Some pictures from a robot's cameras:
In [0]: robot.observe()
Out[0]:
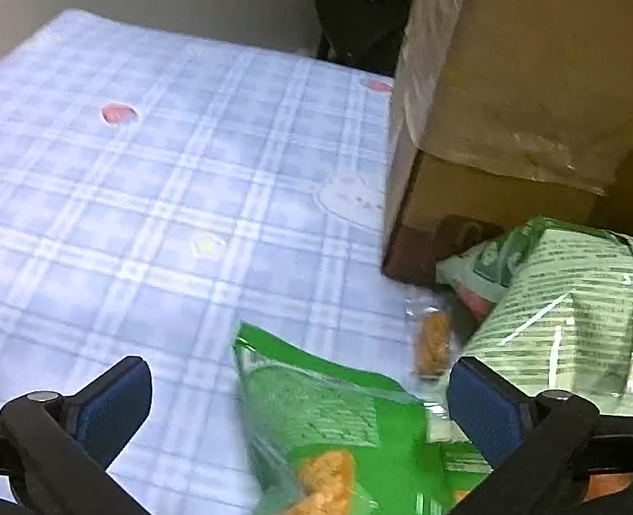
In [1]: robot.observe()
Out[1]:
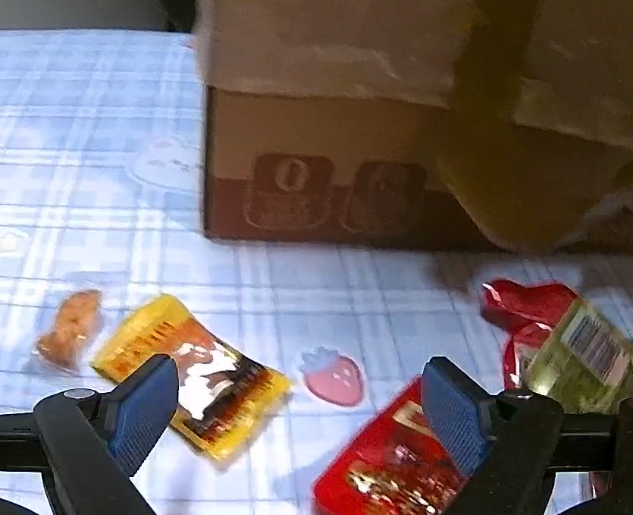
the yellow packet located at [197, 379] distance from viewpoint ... 20.1 centimetres
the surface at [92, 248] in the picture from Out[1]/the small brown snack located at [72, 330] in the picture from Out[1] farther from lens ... The surface at [92, 248] in the picture from Out[1]
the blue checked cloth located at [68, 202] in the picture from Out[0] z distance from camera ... 31.5 centimetres
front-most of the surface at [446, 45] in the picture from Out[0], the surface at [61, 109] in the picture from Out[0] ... The surface at [446, 45] in the picture from Out[0]
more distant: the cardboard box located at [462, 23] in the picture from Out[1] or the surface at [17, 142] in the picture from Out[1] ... The surface at [17, 142] in the picture from Out[1]
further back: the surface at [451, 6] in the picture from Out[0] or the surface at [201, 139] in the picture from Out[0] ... The surface at [201, 139] in the picture from Out[0]
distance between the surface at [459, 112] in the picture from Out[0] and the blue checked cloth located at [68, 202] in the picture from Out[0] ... 22.5 centimetres
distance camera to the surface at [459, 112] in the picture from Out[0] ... 23.9 centimetres
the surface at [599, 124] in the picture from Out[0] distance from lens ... 22.8 centimetres
